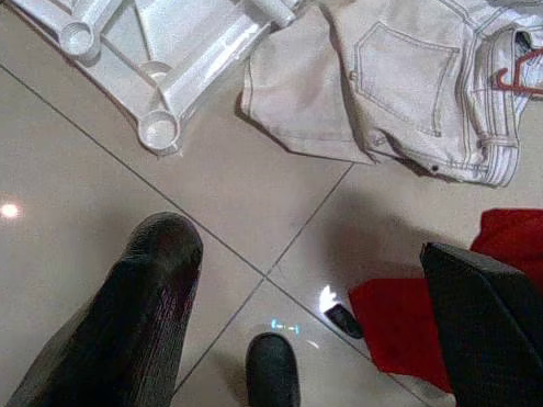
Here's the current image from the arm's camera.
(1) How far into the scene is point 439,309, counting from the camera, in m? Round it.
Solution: 0.10
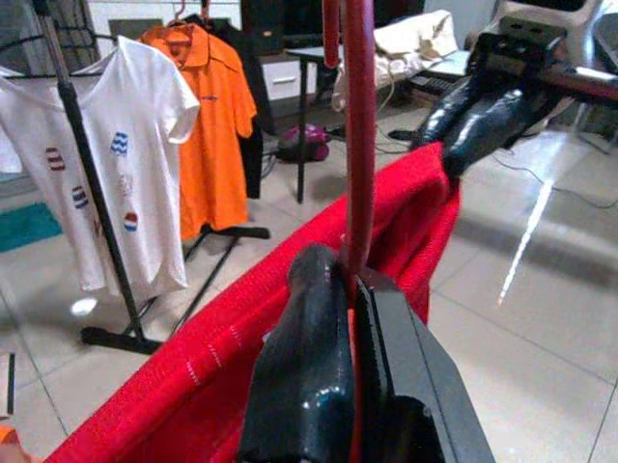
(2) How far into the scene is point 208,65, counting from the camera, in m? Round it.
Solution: 1.13
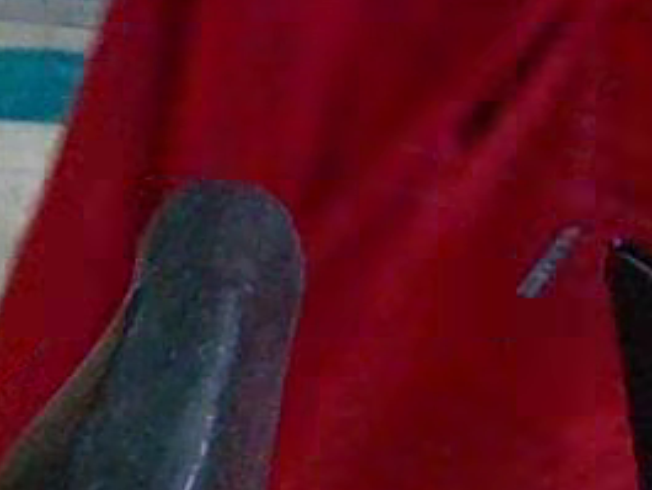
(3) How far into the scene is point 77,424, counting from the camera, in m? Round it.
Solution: 0.07
